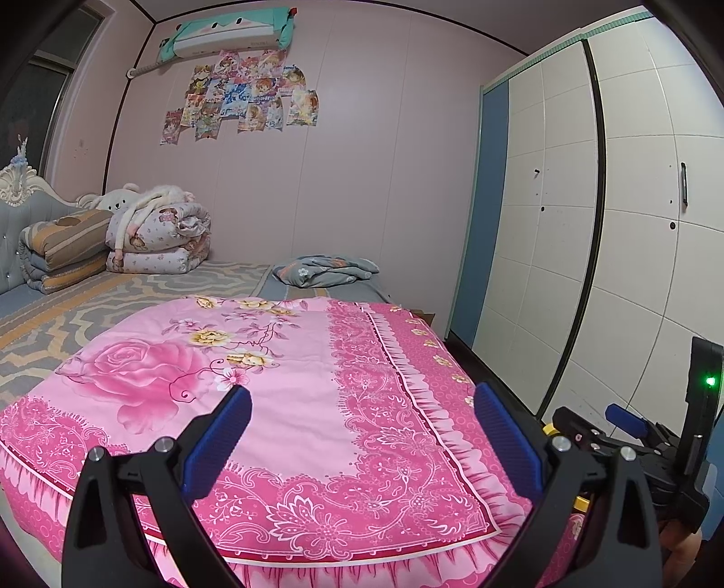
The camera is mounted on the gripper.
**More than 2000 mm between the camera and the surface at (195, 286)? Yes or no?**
No.

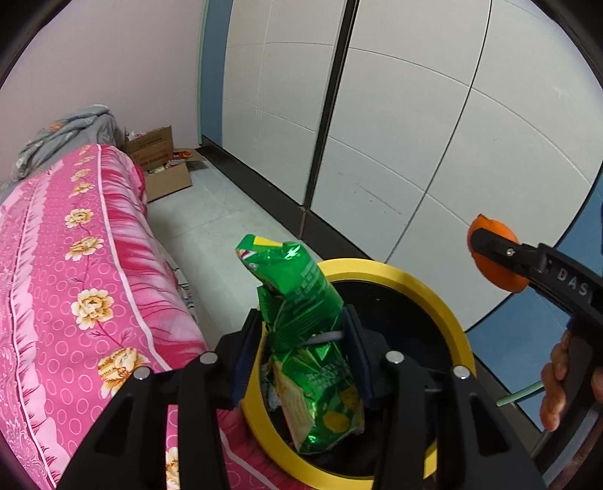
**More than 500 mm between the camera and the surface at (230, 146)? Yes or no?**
Yes.

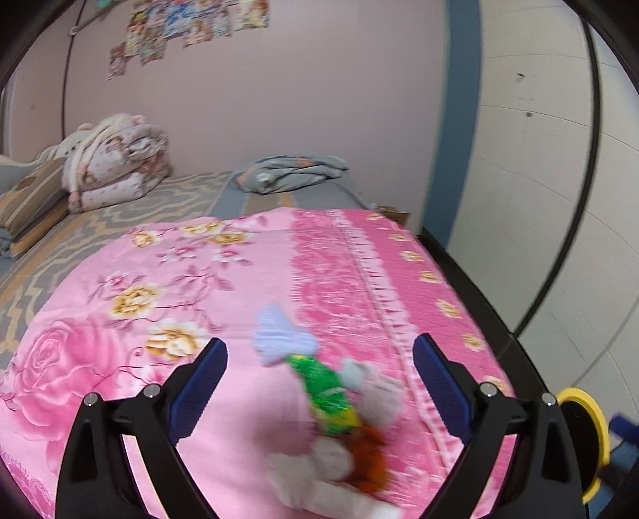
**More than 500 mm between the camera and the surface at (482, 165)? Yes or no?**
Yes.

